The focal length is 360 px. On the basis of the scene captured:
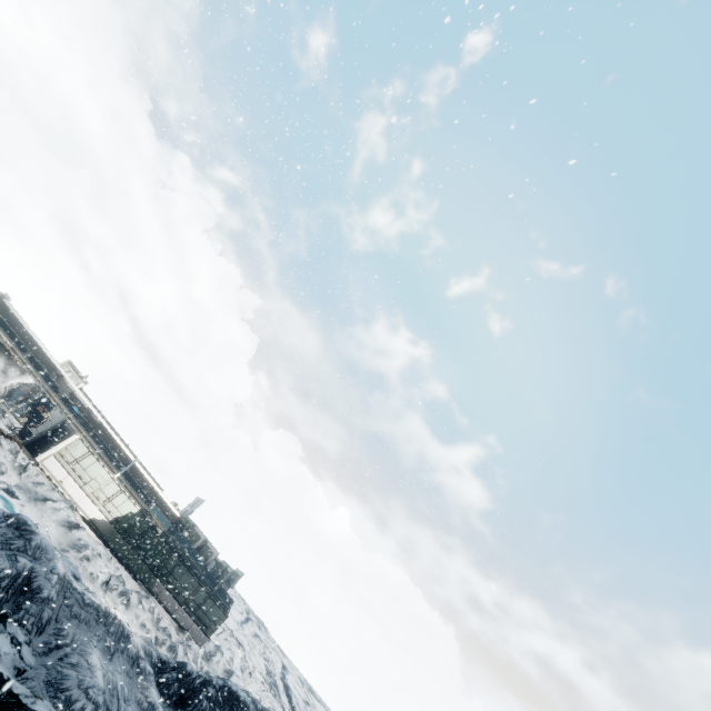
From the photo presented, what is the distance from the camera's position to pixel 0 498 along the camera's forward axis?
1834cm

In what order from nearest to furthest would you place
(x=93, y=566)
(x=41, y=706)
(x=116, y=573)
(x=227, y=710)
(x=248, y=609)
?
(x=41, y=706) → (x=227, y=710) → (x=93, y=566) → (x=116, y=573) → (x=248, y=609)

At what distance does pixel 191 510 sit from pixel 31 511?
15.7 m

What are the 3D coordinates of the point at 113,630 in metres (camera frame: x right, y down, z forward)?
(-9.01, 10.25, 13.26)

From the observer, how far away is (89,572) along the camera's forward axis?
20.1 metres

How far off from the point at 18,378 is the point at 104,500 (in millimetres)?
10321

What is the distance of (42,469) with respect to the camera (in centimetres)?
2431

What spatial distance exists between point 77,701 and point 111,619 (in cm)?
396

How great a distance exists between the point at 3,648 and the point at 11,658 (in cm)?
35

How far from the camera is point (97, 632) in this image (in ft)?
41.4

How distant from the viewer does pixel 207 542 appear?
30.5 meters

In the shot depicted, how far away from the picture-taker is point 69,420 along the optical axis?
2594cm

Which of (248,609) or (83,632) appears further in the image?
(248,609)

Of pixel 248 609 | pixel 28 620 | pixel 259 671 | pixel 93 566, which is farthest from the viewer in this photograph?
pixel 248 609

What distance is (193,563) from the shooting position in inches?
1091

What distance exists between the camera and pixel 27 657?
390 inches

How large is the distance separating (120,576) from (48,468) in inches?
353

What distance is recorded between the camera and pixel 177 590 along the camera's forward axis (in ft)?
88.6

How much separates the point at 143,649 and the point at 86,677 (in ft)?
21.2

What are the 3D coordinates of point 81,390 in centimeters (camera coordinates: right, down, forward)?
(-2447, 313, 3177)

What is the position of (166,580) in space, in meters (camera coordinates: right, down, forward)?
(-14.26, 16.94, 26.77)

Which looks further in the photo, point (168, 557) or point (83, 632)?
point (168, 557)

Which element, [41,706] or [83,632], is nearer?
[41,706]
